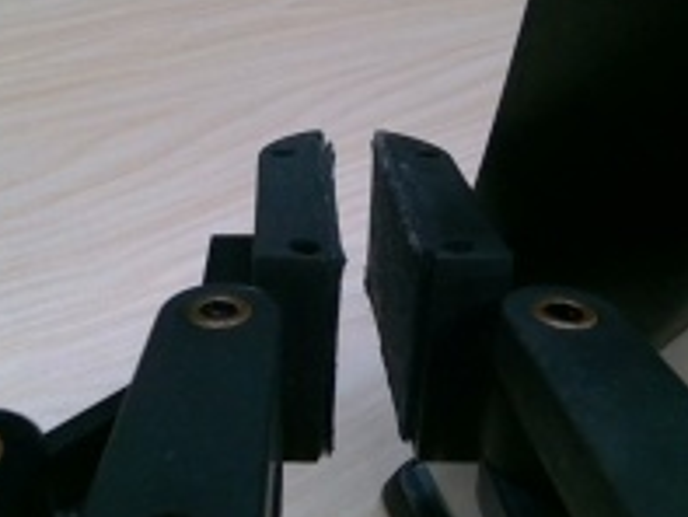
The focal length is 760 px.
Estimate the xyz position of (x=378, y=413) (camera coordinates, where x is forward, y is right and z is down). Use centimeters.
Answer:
(26.4, 1.1, 5.2)

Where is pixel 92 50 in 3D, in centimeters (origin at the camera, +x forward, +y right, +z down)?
(33.7, -11.7, -9.6)

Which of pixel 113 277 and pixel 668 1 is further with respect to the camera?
pixel 113 277

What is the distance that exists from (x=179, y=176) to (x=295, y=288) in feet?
0.756

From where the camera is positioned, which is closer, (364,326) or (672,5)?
(672,5)

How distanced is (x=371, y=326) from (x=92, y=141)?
0.454ft

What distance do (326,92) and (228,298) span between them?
28.5cm

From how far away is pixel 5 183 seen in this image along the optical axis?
0.939 feet

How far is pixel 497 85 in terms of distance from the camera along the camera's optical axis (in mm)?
379

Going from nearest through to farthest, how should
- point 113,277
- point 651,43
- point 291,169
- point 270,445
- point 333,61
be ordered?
1. point 270,445
2. point 651,43
3. point 291,169
4. point 113,277
5. point 333,61

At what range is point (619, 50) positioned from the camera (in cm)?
8.8

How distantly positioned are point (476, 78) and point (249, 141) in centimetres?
12.7

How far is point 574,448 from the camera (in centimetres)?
6.4

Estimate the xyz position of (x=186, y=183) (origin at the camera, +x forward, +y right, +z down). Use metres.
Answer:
(0.304, -0.064, -0.031)

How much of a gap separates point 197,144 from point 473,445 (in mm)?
246

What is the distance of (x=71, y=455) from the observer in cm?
6.7

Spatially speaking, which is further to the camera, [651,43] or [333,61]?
[333,61]

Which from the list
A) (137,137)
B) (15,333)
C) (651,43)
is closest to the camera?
(651,43)

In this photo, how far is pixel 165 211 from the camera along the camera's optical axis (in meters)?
0.294

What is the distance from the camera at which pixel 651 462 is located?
60 mm

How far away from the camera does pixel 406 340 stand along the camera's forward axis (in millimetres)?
92

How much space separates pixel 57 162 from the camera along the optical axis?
11.69 inches

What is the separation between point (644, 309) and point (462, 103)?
27.8 centimetres
